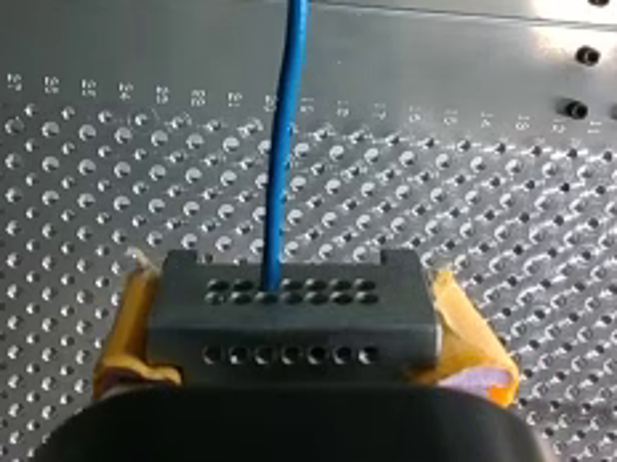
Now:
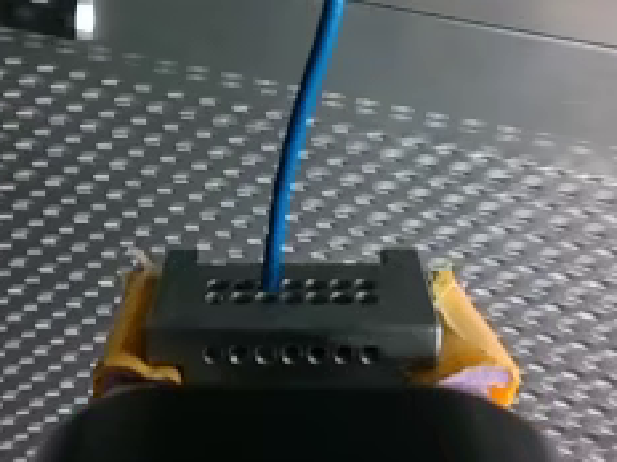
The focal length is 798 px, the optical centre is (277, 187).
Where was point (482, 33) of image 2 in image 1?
[232, 9]
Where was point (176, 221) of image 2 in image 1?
out of view
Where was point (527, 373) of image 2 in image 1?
hidden
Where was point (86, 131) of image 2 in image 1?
out of view
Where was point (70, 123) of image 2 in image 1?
out of view
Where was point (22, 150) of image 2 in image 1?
out of view
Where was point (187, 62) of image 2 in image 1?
out of view
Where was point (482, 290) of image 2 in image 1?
hidden
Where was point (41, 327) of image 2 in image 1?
out of view
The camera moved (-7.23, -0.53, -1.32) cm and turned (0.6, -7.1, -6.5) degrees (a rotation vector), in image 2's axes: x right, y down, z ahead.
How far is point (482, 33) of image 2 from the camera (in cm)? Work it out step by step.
In image 1: (232, 9)
Lens distortion: small
Corrected for the turn = (232, 9) rotated by (-0.6, 7.1, 6.5) degrees = (351, 19)
Shift in x = 351 - 482 = -131 px
Pixels from centre = 351 - 277 = 74 px
Depth = (focal length * move right - pixels from centre * move ahead) / shift = (798 * (-7.23) - 74 * (-1.32)) / (-131) = (-5769.54 - (-97.68)) / (-131) = -5671.86 / (-131) = 43.3 cm
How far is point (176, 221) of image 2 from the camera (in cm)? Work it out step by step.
In image 1: out of view, so can't triangulate
Estimated depth ≈ 49.7 cm
